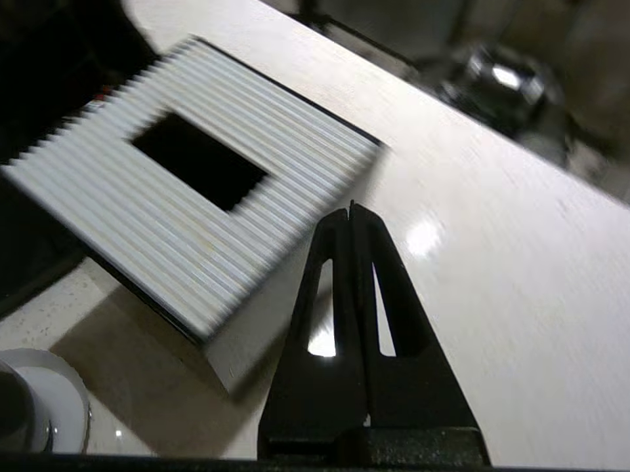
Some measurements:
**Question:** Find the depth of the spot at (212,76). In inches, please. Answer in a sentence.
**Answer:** I'd say 9.1 inches.

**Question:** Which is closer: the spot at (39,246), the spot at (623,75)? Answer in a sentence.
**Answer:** I'd say the spot at (39,246).

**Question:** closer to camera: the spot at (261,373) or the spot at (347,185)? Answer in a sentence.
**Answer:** The spot at (347,185) is closest.

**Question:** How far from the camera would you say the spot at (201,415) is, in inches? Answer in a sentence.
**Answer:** I'd say 11.1 inches.

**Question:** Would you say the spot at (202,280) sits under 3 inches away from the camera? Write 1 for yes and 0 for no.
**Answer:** 0

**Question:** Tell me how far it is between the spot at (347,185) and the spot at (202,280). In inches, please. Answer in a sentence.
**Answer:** My estimate is 3.2 inches.

